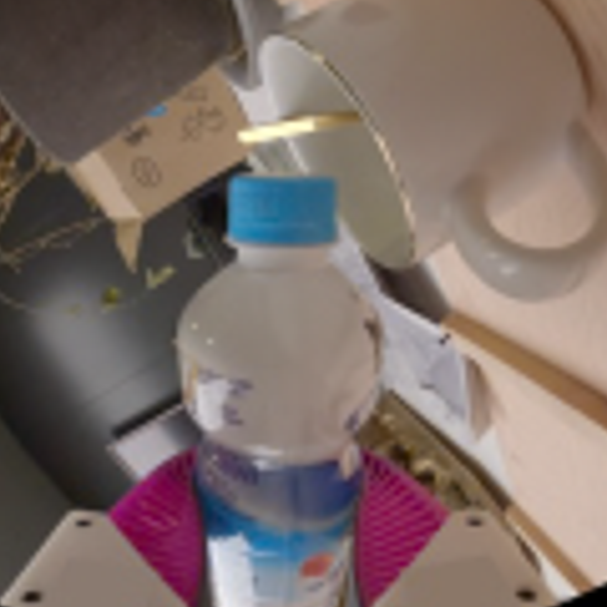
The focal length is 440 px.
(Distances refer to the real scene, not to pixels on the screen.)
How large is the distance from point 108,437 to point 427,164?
2833 millimetres

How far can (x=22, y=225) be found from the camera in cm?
210.4

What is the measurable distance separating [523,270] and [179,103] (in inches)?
23.37

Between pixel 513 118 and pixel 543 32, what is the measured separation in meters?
0.033

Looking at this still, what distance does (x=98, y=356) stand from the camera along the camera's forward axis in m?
2.360

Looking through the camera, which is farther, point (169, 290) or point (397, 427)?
point (169, 290)

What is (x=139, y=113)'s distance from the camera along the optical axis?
0.307 metres

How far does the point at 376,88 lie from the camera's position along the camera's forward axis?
90mm

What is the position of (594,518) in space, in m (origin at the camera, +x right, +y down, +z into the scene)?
(0.220, 0.164, 0.244)

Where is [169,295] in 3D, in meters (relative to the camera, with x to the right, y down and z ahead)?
(-0.736, -0.038, 2.360)

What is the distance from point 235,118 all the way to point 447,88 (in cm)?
57.9

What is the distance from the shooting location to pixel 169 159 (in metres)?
0.600

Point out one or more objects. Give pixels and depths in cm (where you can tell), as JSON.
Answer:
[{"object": "small printed card", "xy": [422, 376]}, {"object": "clear plastic water bottle", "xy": [280, 402]}, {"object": "white mug", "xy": [462, 123], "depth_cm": 9.3}]

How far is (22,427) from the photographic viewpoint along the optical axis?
92.90 inches

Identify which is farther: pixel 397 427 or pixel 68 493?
pixel 68 493

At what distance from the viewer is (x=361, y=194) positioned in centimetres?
16.6

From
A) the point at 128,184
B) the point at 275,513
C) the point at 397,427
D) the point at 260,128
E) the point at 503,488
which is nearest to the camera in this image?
the point at 275,513

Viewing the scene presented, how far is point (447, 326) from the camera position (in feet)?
1.040
